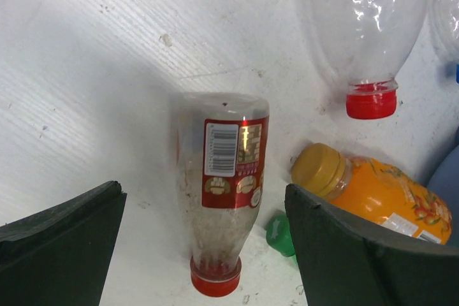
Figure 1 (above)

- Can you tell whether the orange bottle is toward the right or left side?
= right
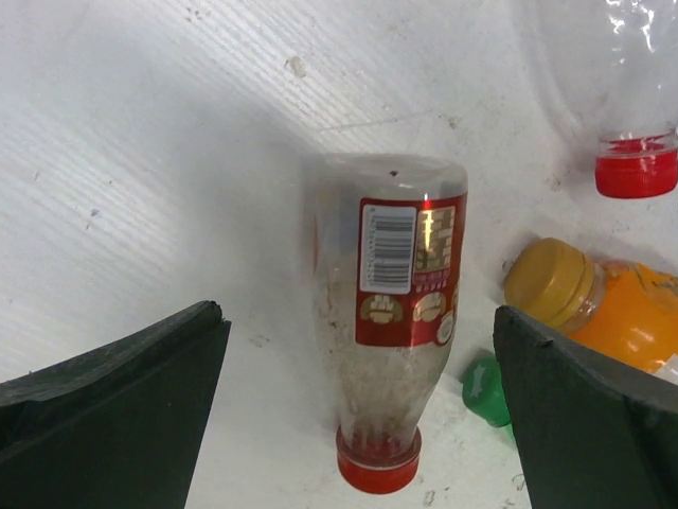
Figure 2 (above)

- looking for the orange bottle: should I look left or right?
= right
